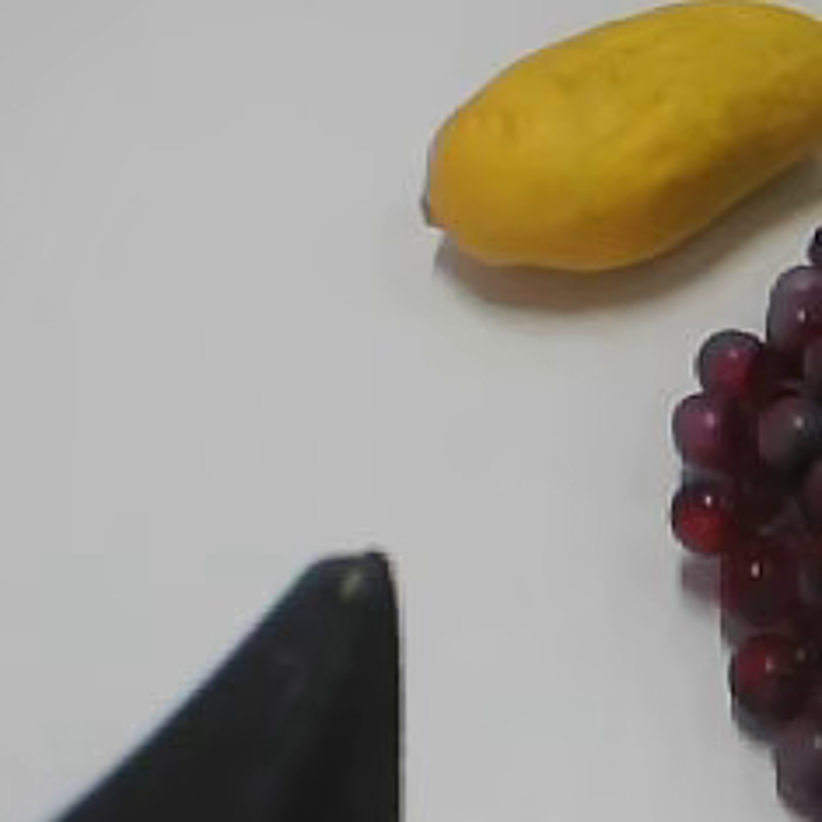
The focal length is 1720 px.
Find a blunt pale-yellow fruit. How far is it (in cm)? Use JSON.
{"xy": [645, 134], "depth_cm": 41.9}
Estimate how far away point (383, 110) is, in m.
0.494
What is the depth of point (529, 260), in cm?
42.8
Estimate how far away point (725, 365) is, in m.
0.390
